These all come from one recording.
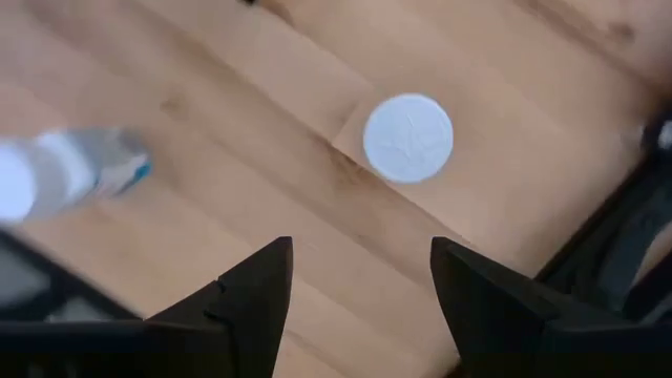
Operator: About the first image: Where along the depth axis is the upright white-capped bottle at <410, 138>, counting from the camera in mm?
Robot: approx. 145 mm
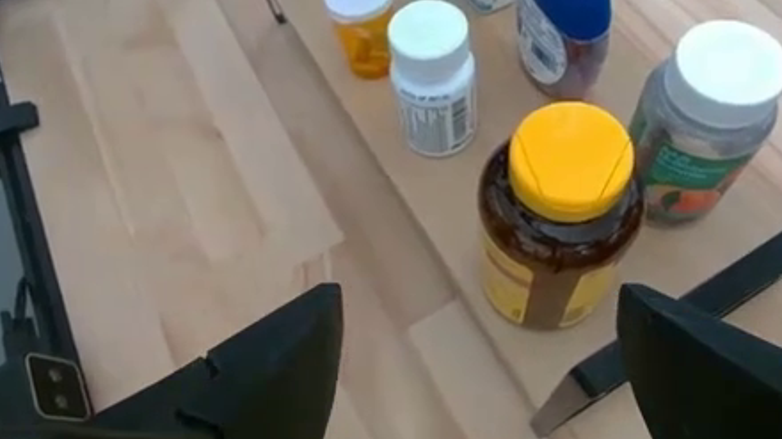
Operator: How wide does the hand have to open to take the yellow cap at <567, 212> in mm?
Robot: approx. 46 mm
